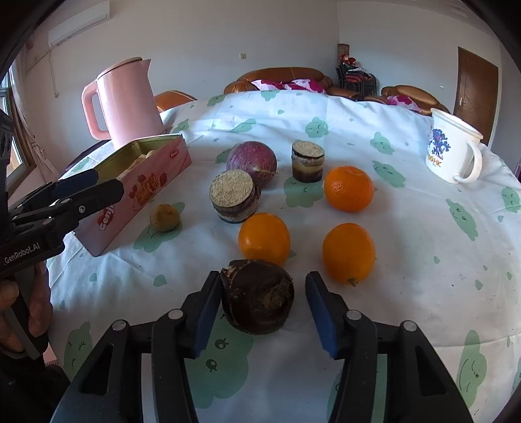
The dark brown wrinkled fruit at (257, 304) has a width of 4 centimeters.
